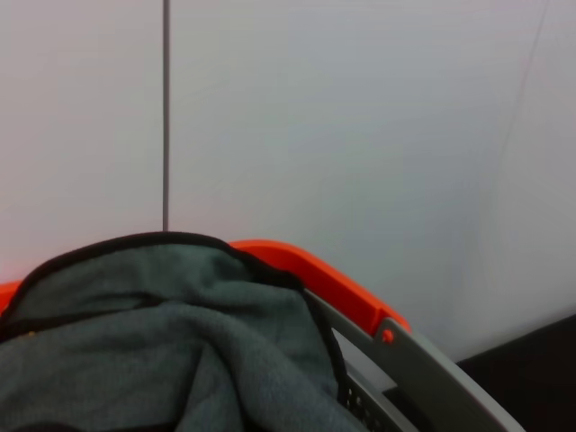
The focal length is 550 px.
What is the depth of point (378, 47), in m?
0.416
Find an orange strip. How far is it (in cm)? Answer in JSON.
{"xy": [314, 274], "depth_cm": 40.7}
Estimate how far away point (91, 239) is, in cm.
36.7
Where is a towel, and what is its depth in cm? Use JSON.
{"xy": [152, 350], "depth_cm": 31.3}
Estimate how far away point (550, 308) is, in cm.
75.0
